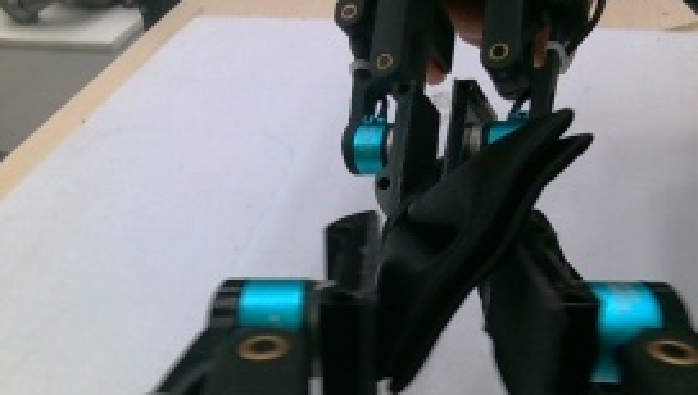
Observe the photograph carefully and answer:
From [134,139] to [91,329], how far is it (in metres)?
0.184

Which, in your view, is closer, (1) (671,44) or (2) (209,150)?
(2) (209,150)

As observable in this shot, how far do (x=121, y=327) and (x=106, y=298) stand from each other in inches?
1.04

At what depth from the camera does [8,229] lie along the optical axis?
0.392 meters

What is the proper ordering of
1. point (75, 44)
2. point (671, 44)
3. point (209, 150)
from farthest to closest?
1. point (75, 44)
2. point (671, 44)
3. point (209, 150)

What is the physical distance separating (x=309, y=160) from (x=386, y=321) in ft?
1.054

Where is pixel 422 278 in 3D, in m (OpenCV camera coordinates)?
(0.012, 0.014, 0.092)

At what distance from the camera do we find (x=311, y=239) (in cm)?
34.7

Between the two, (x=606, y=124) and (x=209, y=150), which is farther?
(x=209, y=150)

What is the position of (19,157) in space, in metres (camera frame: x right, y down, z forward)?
(-0.279, -0.033, 0.486)

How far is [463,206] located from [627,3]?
540mm

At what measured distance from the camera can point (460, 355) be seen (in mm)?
273

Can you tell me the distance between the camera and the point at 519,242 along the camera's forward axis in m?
0.090

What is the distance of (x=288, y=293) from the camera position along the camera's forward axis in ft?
0.283

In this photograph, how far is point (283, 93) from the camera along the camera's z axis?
478mm

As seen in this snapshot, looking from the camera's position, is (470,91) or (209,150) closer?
(470,91)

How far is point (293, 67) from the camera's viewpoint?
0.508 metres

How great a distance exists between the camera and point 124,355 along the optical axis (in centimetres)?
30.1

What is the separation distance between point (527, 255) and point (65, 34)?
2.357m

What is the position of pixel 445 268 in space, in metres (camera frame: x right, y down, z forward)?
(0.015, 0.011, 0.086)

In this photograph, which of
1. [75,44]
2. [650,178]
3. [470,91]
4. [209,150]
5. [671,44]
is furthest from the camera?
[75,44]

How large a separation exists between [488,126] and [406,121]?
2.2cm

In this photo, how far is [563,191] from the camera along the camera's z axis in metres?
0.352
